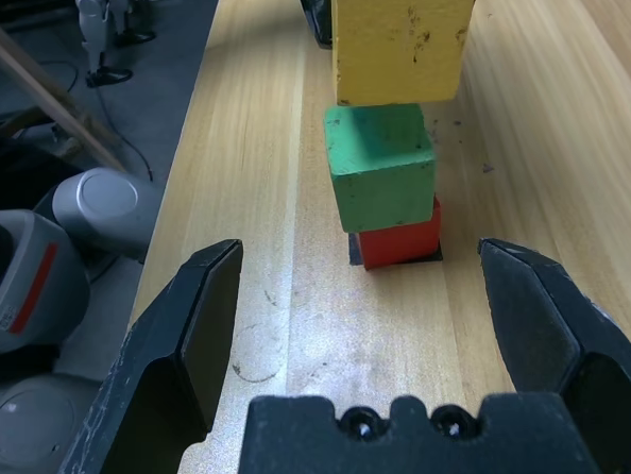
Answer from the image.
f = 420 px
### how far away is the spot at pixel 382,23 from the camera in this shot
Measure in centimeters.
12.6

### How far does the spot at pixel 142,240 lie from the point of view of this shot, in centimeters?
46.8

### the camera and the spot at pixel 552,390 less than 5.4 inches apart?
yes

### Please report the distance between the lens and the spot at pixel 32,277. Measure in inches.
14.3

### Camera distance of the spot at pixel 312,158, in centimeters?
27.5

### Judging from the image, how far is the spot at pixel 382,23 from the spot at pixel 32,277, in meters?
0.372

